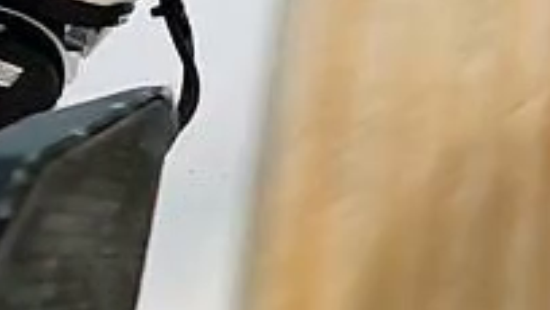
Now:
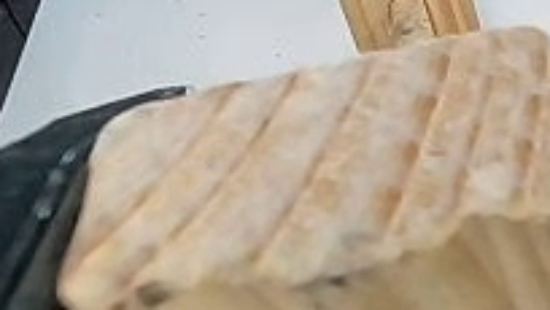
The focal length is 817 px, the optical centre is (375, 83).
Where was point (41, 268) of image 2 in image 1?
on the gripper
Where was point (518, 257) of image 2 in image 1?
moved
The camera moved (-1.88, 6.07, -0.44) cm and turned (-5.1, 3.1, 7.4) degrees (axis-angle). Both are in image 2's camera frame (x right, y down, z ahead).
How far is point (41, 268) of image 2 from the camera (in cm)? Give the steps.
Match in image 1: it moves with the camera, so can't triangulate
Estimated depth ≈ 6.3 cm
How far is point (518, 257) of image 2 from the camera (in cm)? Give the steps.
Match in image 1: it moved, so can't triangulate
Estimated depth ≈ 6.9 cm
